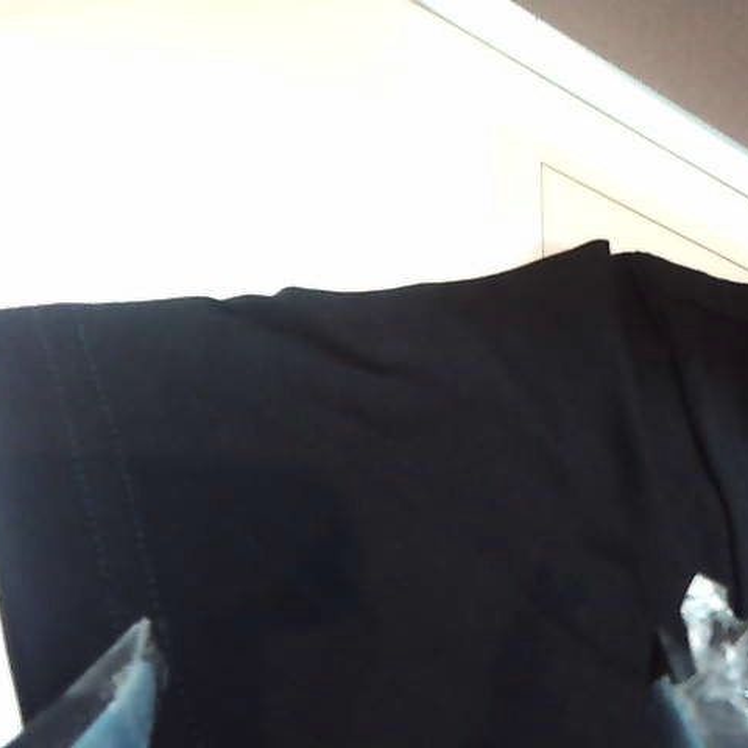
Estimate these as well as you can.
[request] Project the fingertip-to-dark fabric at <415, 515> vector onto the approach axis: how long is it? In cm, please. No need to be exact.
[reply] 5
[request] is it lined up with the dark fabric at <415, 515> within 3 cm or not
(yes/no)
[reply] yes
